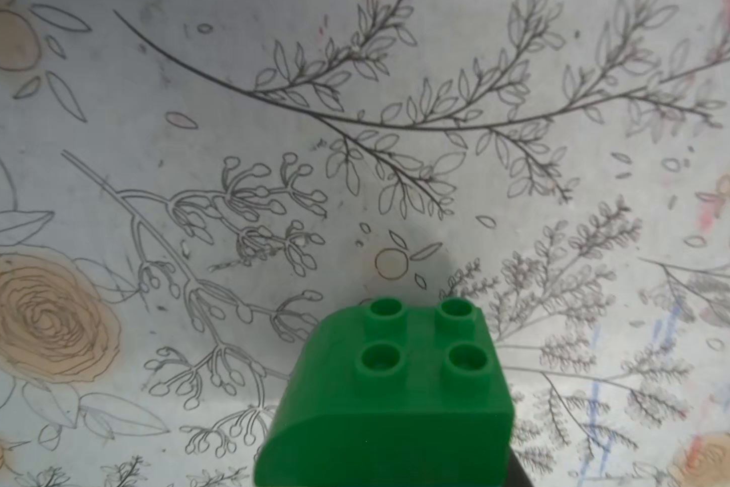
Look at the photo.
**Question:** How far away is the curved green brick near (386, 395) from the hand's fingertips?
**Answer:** about 4.5 centimeters

